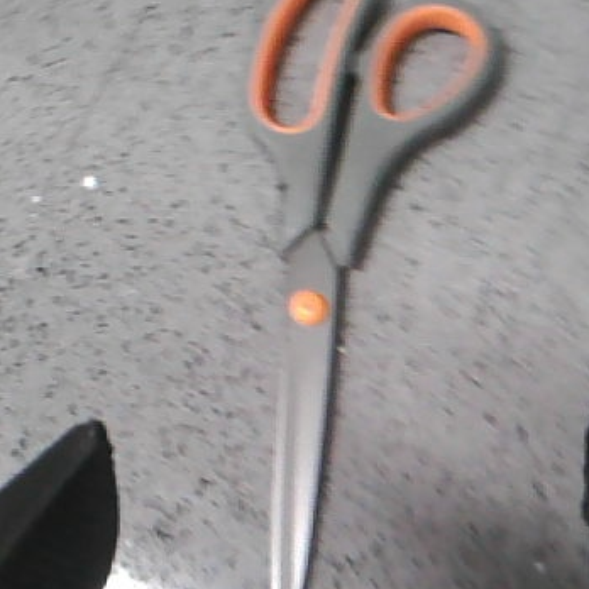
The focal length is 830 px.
* **approach-axis distance from the fingertips to the orange pivot screw located at (307, 305):** 11.7 centimetres.
* **the orange pivot screw located at (307, 305) left/right of gripper:** Left.
